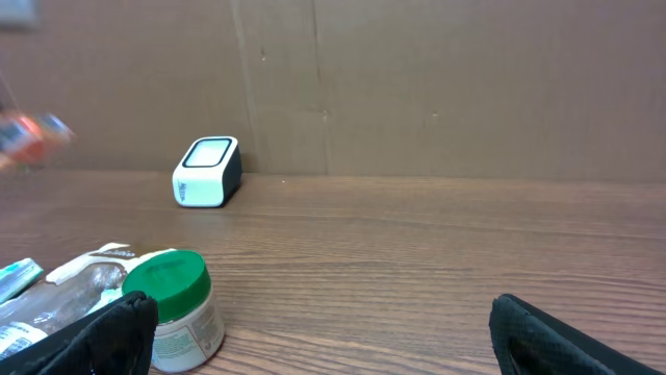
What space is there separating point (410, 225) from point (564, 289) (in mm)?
190

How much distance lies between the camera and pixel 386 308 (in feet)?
1.11

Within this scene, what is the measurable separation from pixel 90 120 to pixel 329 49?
59.5 cm

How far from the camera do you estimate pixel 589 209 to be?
472mm

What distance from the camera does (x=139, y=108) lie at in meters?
0.71

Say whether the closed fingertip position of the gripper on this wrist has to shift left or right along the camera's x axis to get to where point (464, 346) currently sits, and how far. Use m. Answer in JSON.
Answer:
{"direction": "right", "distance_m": 0.117}

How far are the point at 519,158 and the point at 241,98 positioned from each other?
0.51 meters

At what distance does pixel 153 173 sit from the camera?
74.4 cm

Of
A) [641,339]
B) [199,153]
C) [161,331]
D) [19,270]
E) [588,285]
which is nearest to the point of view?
[161,331]

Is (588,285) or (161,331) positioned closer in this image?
(161,331)

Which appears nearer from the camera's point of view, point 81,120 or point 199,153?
point 199,153

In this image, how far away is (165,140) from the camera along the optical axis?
0.73 m

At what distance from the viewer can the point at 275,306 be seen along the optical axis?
35.2cm

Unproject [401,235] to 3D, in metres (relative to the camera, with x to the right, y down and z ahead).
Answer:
(0.095, 0.067, 0.452)

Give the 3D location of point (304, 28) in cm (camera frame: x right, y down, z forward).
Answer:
(-4.2, -26.0, 55.7)

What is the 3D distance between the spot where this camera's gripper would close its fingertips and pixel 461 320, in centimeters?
27.2

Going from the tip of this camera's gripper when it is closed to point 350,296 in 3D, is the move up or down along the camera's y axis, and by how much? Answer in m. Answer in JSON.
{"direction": "down", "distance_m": 0.082}

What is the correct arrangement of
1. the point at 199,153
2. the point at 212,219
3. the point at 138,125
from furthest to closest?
the point at 138,125
the point at 199,153
the point at 212,219

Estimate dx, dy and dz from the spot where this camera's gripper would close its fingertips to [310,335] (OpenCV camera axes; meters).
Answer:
(-0.018, 0.105, 0.220)

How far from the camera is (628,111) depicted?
49.6 cm

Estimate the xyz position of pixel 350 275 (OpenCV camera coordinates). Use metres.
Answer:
(0.023, 0.103, 0.387)

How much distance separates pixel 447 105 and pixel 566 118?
179 mm

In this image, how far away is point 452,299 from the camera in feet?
1.12

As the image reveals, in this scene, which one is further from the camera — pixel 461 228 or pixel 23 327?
pixel 461 228

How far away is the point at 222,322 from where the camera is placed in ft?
1.02

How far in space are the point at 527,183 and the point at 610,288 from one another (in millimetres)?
248

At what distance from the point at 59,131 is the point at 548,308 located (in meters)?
0.48
